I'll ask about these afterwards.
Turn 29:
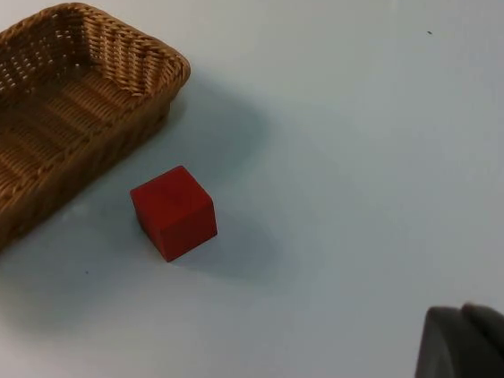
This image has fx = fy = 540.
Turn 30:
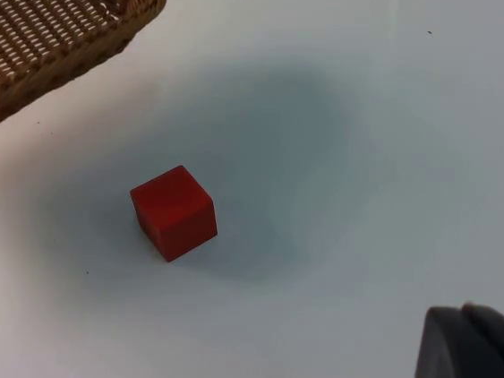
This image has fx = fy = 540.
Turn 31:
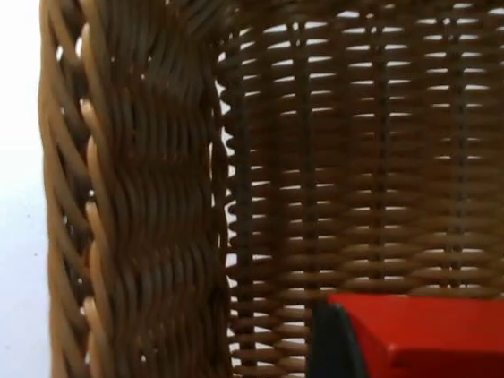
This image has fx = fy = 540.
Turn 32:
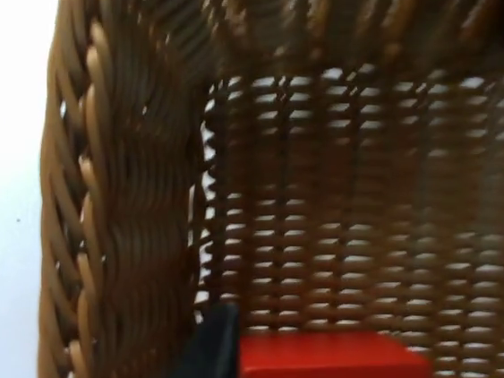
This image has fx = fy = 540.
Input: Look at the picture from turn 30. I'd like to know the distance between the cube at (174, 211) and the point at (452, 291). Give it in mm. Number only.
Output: 226
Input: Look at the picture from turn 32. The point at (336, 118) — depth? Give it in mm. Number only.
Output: 211
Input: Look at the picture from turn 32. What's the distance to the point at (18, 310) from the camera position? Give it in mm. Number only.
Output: 236
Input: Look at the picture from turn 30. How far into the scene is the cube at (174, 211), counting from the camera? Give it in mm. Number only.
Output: 422
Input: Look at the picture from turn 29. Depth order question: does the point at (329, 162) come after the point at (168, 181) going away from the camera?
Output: yes
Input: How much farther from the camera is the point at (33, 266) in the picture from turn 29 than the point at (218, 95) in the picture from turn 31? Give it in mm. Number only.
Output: 262
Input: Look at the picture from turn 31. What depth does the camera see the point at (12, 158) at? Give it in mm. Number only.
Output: 250
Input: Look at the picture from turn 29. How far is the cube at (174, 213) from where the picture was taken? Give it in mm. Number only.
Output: 422
